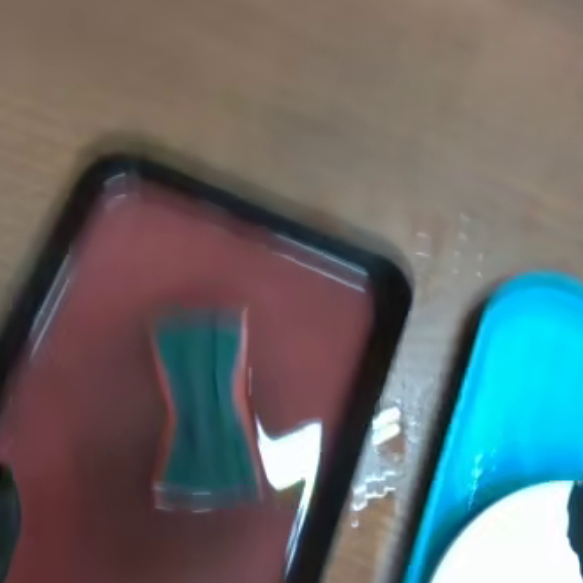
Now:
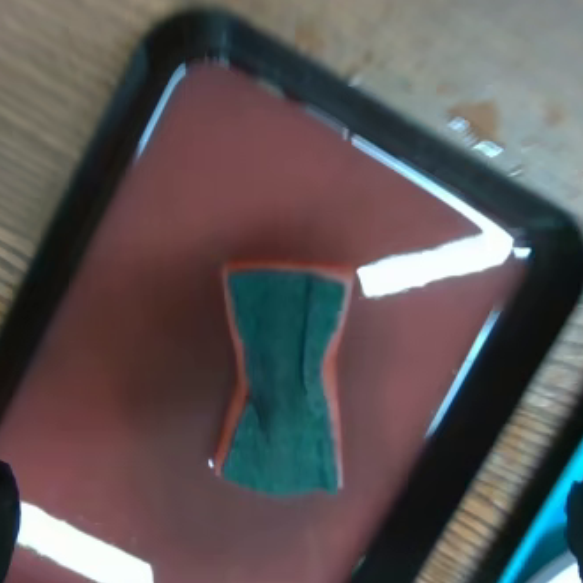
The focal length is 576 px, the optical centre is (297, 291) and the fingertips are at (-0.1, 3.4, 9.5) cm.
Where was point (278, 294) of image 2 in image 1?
[191, 330]
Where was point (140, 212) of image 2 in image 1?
[81, 297]
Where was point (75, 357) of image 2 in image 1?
[30, 415]
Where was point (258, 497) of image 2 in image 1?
[192, 513]
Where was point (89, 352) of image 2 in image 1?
[42, 410]
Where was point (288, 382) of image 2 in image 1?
[206, 398]
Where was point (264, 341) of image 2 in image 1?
[184, 370]
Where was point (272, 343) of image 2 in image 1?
[191, 371]
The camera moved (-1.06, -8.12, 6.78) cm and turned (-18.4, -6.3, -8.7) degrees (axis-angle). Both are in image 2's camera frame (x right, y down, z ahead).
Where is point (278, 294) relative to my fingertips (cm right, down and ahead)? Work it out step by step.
In image 1: (191, 330)
Lens distortion: small
With the camera's turn undone = (191, 330) rotated by (18.4, 6.3, 8.7) degrees = (263, 131)
Parallax in y = 131 - 294 = -163 px
Pixels from centre = 131 - 291 = -160 px
Depth = (focal length * move down - pixels from centre * move ahead) / parallax = (576 * (-8.12) - (-160) * 6.78) / (-163) = (-4677.12 - (-1084.8)) / (-163) = -3592.32 / (-163) = 22.0 cm
Right of the camera = (x - centre x) * depth / focal length = (278 - 297) * 22.0 / 576 = -0.7 cm
Down from the camera = (y - centre y) * depth / focal length = (294 - 291) * 22.0 / 576 = 0.1 cm
From the fingertips = (right, down, depth) - fingertips = (-0.7, 0.1, 22.0) - (-0.1, 3.4, 9.5) = (-0.6, -3.3, 12.5) cm
Between the fingers? no
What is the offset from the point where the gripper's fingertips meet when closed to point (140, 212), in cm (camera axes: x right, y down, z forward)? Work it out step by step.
In image 1: (81, 297)
Lens distortion: small
With the camera's turn undone = (81, 297) rotated by (18.4, 6.3, 8.7) degrees = (157, 80)
Parallax in y = 80 - 212 = -132 px
Pixels from centre = 80 - 291 = -211 px
Depth = (focal length * move down - pixels from centre * move ahead) / parallax = (576 * (-8.12) - (-211) * 6.78) / (-132) = (-4677.12 - (-1430.58)) / (-132) = -3246.54 / (-132) = 24.6 cm
Right of the camera = (x - centre x) * depth / focal length = (140 - 297) * 24.6 / 576 = -6.7 cm
Down from the camera = (y - centre y) * depth / focal length = (212 - 291) * 24.6 / 576 = -3.4 cm
From the fingertips = (right, down, depth) - fingertips = (-6.7, -3.4, 24.6) - (-0.1, 3.4, 9.5) = (-6.6, -6.8, 15.1) cm
Between the fingers? no
